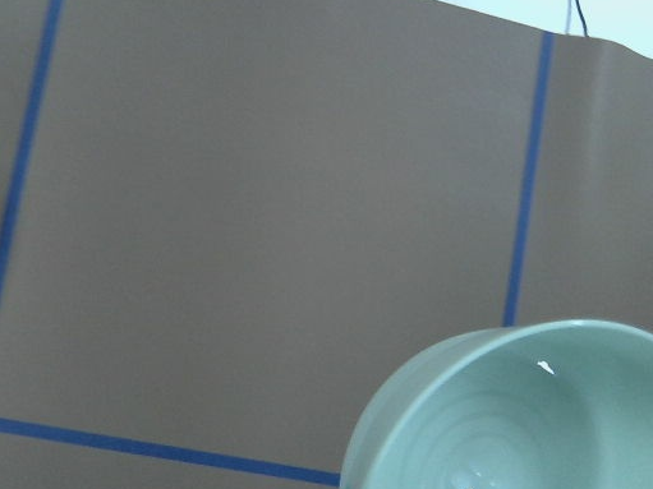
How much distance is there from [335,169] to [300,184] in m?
0.031

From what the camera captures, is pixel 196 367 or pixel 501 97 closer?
pixel 196 367

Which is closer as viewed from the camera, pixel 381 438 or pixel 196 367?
pixel 381 438

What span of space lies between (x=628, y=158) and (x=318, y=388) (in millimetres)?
332

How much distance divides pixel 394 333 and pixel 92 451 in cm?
24.6

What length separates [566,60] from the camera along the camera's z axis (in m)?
0.518

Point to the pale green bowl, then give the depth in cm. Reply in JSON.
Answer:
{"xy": [561, 423], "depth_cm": 21.5}

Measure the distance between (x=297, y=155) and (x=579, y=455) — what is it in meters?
0.318

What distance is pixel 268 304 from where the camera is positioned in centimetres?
46.5

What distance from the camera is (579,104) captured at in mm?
519

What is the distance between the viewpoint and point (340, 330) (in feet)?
1.558

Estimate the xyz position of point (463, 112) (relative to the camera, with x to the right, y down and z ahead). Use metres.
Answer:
(0.114, -0.110, 0.500)

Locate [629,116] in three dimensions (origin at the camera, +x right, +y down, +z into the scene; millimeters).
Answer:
(265, -112, 527)

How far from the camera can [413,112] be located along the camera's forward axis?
1.614 feet

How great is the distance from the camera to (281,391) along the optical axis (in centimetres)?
46.5

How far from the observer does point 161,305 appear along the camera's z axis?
1.478 feet

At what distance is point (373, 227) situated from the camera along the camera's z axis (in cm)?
48.3

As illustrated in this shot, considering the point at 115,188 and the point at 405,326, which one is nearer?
the point at 115,188
